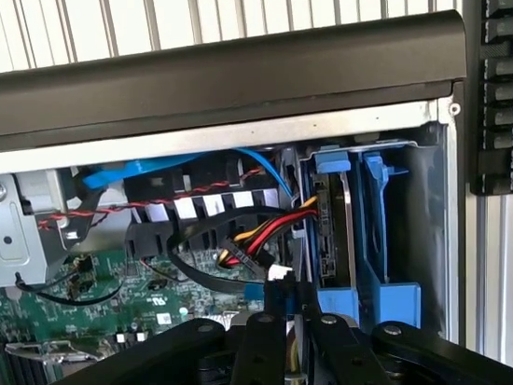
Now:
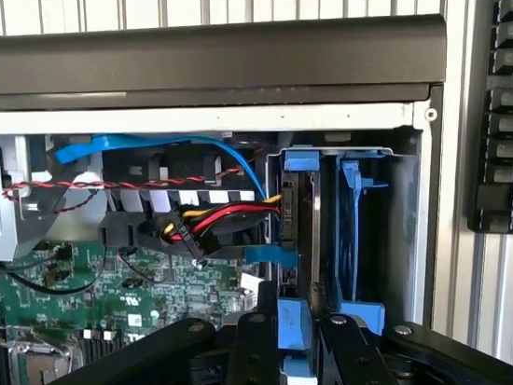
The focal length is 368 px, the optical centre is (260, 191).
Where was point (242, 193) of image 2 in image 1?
[265, 191]
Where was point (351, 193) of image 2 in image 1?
[375, 183]
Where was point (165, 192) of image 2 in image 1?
[189, 199]
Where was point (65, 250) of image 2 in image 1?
[86, 261]
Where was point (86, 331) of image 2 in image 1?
[119, 335]
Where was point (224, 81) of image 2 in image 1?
[255, 97]
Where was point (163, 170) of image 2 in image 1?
[186, 178]
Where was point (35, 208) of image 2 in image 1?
[75, 236]
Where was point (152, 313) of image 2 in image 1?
[180, 310]
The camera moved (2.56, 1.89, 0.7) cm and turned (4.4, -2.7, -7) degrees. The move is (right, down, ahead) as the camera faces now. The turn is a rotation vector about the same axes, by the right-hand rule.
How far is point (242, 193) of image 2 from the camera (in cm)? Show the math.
In image 1: (265, 191)
Lens distortion: small
Without the rotation = (265, 191) rotated by (-4.4, 2.7, 7) degrees = (281, 221)
Disparity in x = 281 - 242 = 39 px
Pixels from centre = 281 - 260 = 21 px
Depth = (focal length * move right - pixels from centre * move ahead) / disparity = (368 * 2.56 - 21 * 0.7) / 39 = (942.08 - 14.7) / 39 = 927.38 / 39 = 23.8 cm
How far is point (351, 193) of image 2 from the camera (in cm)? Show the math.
In image 1: (375, 183)
Lens distortion: small
Without the rotation = (375, 183) rotated by (-4.4, 2.7, 7) degrees = (393, 227)
Disparity in x = 393 - 351 = 42 px
Pixels from centre = 393 - 260 = 133 px
Depth = (focal length * move right - pixels from centre * move ahead) / disparity = (368 * 2.56 - 133 * 0.7) / 42 = (942.08 - 93.1) / 42 = 848.98 / 42 = 20.2 cm
